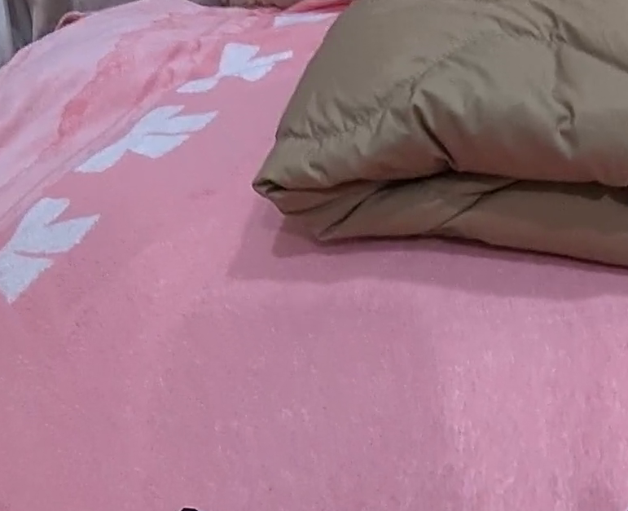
the camera and the tan quilted jacket near (568, 133) less than 0.3 m apart?
Answer:
yep
Where along the depth axis is the pink blanket near (335, 385), counting from the camera?
Answer:
approximately 0.159 m
Tell me the distance from the viewpoint to the surface at (135, 360).
Answer:
approximately 0.190 m
How far into the scene is the surface at (448, 414), counting from the camera?
Answer:
approximately 0.140 m
